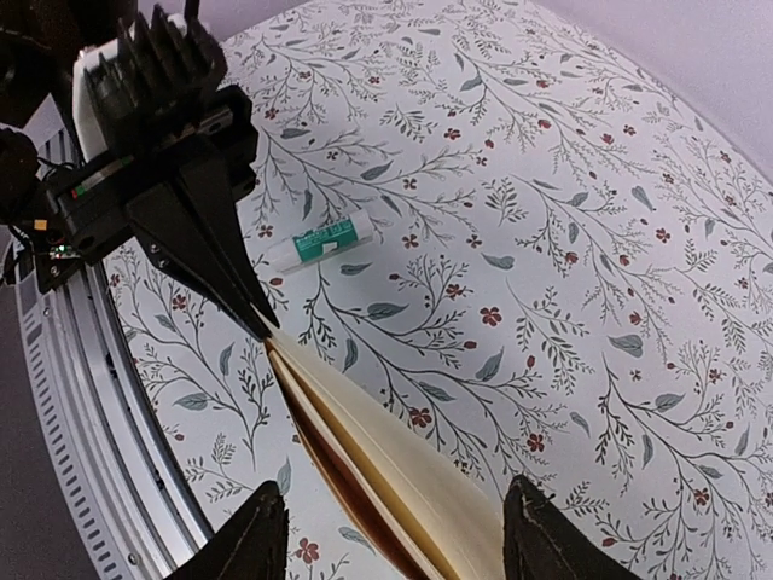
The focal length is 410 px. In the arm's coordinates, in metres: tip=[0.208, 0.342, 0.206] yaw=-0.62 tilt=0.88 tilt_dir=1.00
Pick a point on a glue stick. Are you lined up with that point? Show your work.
Glue stick: at (315, 244)
Going straight down, the gripper lands at: (410, 478)
Gap right in the picture ≈ -0.070 m
Gap up in the picture ≈ 0.181 m
Picture right, in the arm's axes = (cos(yaw), sin(yaw)) = (cos(-0.62), sin(-0.62)) = (0.814, -0.581)
Picture up, in the arm's axes = (-sin(yaw), cos(yaw)) = (0.581, 0.814)
Move = gap right · picture right + gap up · picture up = -0.070 · (0.814, -0.581) + 0.181 · (0.581, 0.814) = (0.048, 0.188) m
Target = tip + move = (0.208, 0.342) + (0.048, 0.188) = (0.256, 0.530) m
Distance to move = √(0.048² + 0.188²) = 0.194 m
Lined up (within 0.02 m)? 0.194 ≥ 0.02, so no
